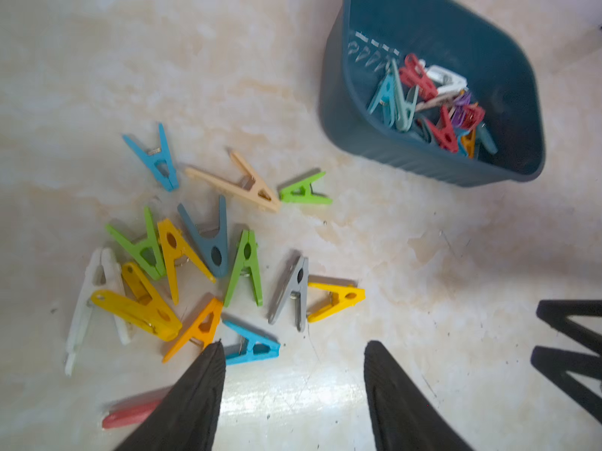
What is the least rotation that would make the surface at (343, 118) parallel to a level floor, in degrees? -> 80°
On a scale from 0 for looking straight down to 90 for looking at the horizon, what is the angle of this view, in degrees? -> 24°
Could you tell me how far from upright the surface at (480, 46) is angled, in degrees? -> 5°
